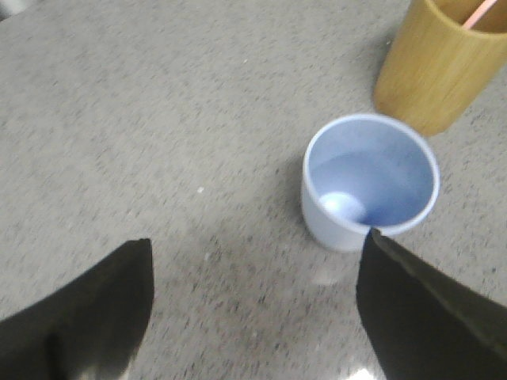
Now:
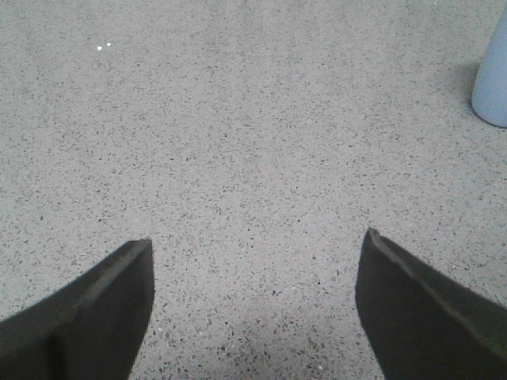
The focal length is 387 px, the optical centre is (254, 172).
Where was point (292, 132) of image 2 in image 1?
hidden
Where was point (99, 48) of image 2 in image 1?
out of view
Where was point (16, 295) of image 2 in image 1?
out of view
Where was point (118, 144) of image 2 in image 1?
out of view
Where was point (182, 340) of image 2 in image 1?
out of view
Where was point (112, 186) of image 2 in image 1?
out of view
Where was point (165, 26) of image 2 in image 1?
out of view
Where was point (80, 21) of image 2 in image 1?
out of view
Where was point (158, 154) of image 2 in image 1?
out of view
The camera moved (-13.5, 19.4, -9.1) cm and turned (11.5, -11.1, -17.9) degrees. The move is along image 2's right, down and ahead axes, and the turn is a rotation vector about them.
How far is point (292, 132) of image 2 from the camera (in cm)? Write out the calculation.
In image 1: hidden, so can't triangulate
Estimated depth ≈ 37.2 cm
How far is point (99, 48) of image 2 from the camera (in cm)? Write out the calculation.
In image 1: out of view, so can't triangulate
Estimated depth ≈ 45.5 cm
